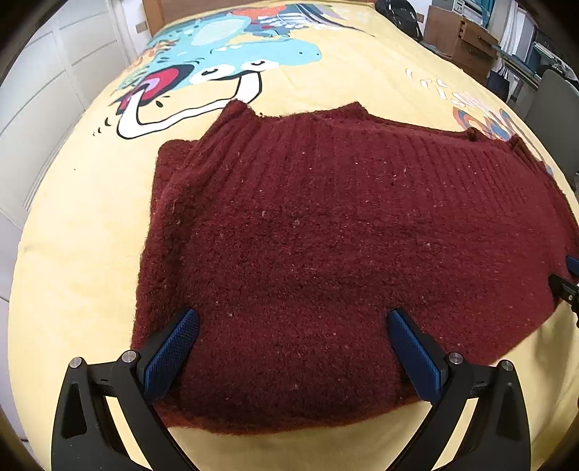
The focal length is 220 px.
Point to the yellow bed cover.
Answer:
(90,225)

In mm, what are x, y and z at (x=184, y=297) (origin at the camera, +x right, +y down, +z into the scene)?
(-56, 27, 104)

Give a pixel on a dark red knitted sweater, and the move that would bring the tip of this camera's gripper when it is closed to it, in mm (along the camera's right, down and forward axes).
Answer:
(325, 246), offset (17, -34, -19)

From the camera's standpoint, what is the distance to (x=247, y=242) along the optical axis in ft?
0.371

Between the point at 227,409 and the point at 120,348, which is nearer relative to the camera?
the point at 227,409

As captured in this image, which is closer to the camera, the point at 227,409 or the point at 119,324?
the point at 227,409

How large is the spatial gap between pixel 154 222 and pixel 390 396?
15.7 centimetres

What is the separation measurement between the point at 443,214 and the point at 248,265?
0.405 feet

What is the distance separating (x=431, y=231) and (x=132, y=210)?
0.781 feet

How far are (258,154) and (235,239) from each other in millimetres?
62

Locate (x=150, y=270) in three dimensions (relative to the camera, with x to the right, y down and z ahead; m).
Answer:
(-0.076, 0.014, 0.101)

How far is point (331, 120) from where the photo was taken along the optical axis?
163 millimetres

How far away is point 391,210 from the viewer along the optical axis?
0.120 metres

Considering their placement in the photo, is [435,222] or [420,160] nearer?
[435,222]

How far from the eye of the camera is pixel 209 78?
282mm

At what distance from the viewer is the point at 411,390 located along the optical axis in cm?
8.2

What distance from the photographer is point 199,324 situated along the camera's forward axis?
0.100m

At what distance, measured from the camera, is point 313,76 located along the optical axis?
264 mm

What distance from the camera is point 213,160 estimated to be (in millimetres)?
133
